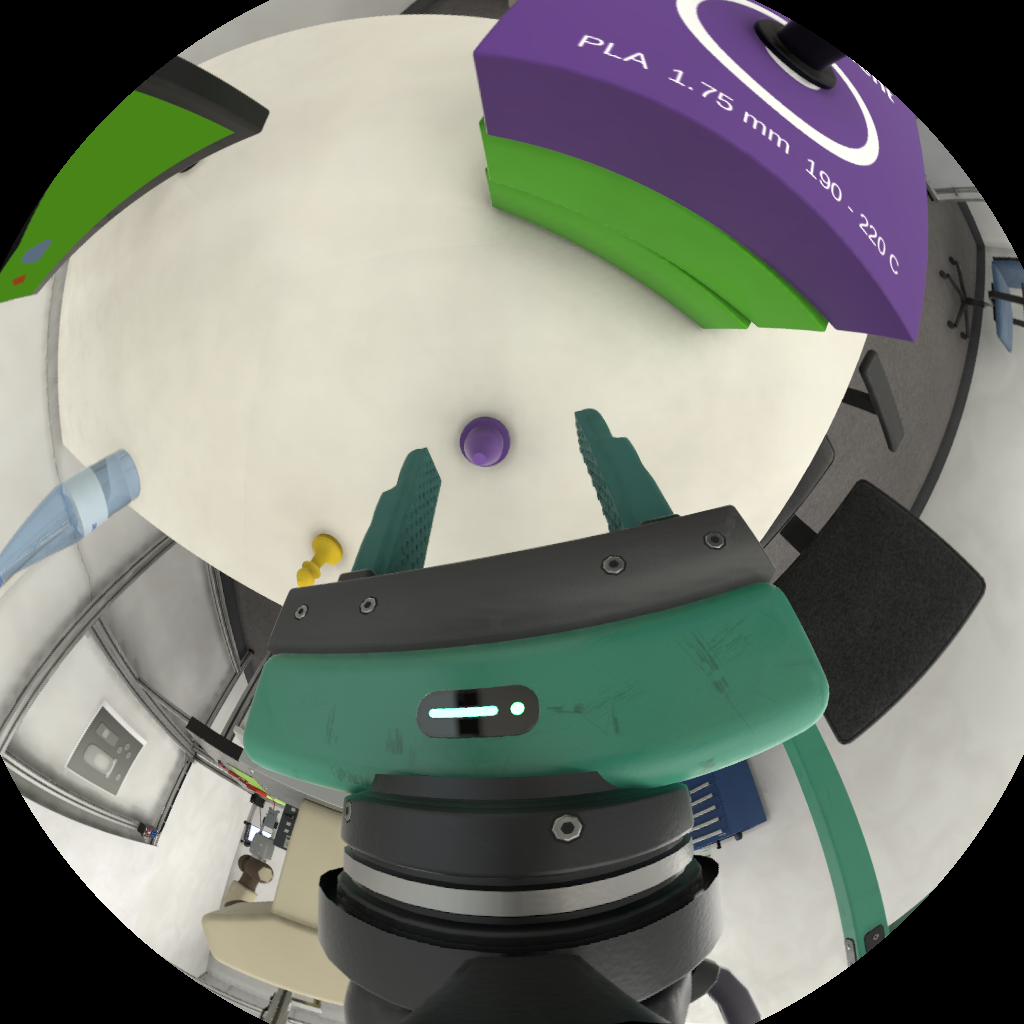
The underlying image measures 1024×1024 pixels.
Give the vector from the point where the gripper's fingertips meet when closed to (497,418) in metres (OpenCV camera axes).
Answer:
(-0.009, -0.052, 0.137)

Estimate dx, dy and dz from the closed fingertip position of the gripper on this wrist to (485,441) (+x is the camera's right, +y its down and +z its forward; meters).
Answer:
(-0.017, -0.025, 0.109)

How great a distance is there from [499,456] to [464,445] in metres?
0.03

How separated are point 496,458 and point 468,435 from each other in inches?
1.17

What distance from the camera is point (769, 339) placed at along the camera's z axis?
236mm

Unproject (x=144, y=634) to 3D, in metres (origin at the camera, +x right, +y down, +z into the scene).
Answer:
(-1.445, 0.482, 0.711)

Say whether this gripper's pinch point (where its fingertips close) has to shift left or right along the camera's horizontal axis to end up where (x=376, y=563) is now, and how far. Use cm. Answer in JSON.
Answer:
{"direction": "left", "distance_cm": 3.7}

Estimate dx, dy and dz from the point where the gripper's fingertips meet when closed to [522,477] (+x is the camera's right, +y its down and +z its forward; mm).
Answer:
(13, -3, 162)

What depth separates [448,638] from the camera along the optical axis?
56 millimetres

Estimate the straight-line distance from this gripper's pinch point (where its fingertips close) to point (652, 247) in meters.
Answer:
0.16

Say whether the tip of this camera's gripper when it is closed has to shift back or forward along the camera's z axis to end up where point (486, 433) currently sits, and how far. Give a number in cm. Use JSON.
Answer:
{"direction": "forward", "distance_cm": 11.6}

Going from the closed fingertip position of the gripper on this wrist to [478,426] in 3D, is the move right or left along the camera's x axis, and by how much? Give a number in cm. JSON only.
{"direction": "left", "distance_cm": 2.5}

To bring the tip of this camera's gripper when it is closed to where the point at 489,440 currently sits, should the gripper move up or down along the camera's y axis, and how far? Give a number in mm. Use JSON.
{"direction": "up", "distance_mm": 27}

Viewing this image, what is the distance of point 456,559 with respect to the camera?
1.168 ft

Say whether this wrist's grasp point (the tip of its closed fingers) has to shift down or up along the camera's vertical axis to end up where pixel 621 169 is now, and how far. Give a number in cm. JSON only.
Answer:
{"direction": "up", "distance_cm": 11.7}

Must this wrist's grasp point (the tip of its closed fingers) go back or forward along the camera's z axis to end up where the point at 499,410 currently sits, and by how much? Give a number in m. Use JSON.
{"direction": "forward", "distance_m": 0.134}

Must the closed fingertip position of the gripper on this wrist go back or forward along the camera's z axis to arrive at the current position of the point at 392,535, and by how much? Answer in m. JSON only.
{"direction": "back", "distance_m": 0.045}

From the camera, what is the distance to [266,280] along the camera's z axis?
0.22 metres

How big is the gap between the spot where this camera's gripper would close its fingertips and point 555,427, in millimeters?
152

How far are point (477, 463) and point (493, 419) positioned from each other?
5.2cm
